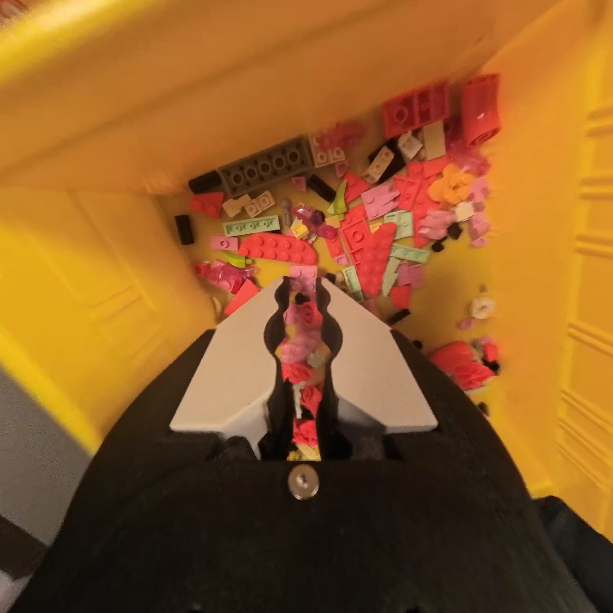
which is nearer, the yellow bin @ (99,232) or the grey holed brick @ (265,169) the yellow bin
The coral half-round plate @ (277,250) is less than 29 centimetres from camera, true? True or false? true
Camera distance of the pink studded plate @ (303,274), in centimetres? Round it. 16 centimetres
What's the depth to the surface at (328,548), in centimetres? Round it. 4 centimetres
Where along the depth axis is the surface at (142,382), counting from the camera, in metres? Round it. 0.10 metres
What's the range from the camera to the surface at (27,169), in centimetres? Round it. 7 centimetres
